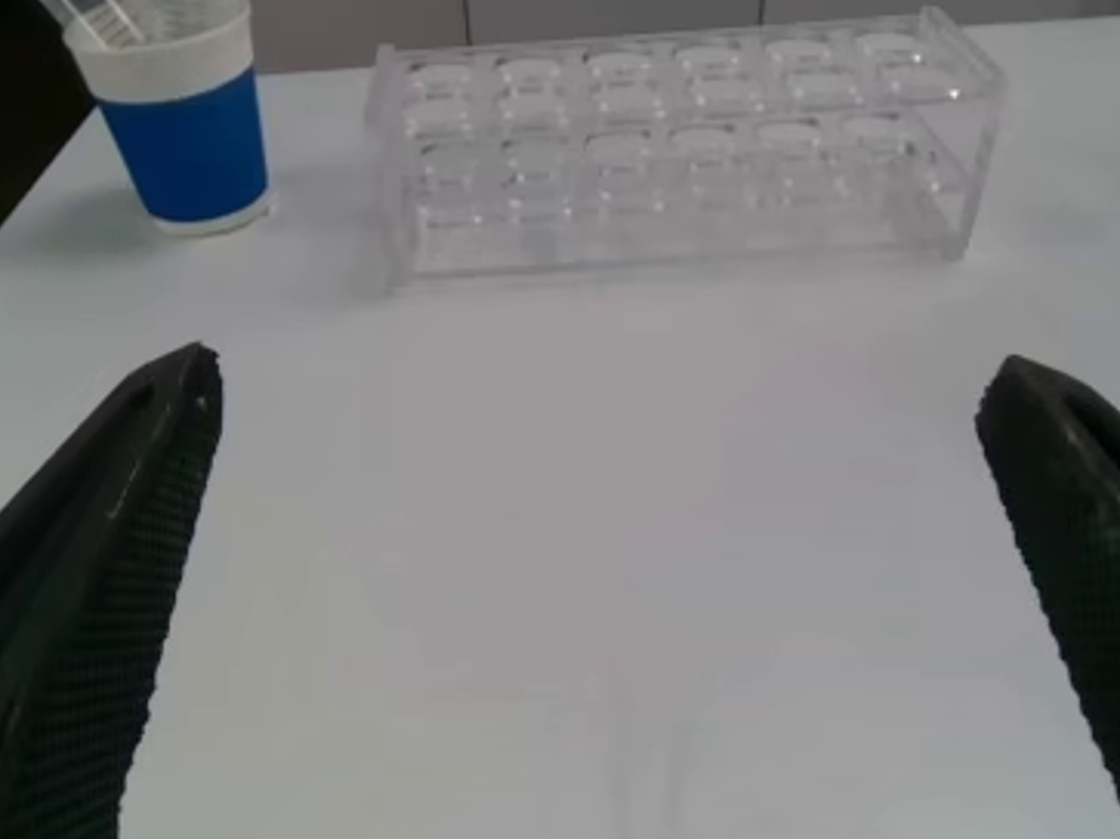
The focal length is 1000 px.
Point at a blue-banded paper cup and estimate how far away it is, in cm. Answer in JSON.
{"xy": [171, 87], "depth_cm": 40.8}
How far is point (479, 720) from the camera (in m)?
0.257
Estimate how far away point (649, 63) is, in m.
0.407
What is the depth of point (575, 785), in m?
0.242
